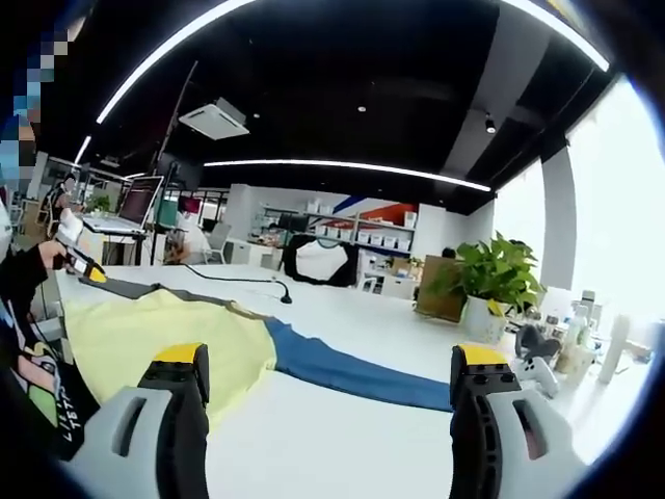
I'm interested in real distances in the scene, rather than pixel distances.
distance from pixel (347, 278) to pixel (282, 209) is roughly 4.88 m
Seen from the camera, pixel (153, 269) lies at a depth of 0.60 m.
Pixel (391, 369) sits 0.34 m from the camera.
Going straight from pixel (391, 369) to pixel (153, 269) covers 0.81 m.
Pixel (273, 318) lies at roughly 0.49 m from the camera.
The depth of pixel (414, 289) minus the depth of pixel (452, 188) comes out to -1.49 m.
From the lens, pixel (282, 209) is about 5.78 m away.
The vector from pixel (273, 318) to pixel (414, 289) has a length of 2.75 m.
